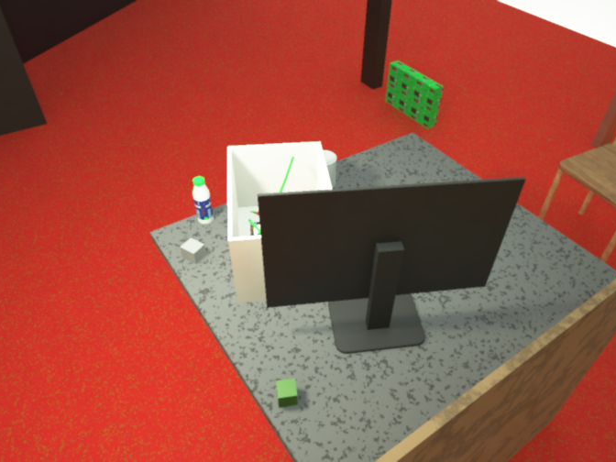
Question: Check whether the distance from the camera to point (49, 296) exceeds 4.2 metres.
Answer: nope

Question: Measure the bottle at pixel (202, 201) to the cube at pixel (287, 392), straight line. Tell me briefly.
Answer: roughly 0.63 metres

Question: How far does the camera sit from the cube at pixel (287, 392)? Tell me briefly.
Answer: 1.04 metres or so.

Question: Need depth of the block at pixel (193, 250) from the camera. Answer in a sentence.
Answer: That's 1.34 metres.

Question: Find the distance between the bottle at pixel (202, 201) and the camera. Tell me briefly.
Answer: Maybe 1.42 metres.

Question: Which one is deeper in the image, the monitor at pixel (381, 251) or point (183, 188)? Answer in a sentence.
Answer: It would be point (183, 188).

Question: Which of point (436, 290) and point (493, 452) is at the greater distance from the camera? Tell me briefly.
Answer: Point (493, 452), by depth.

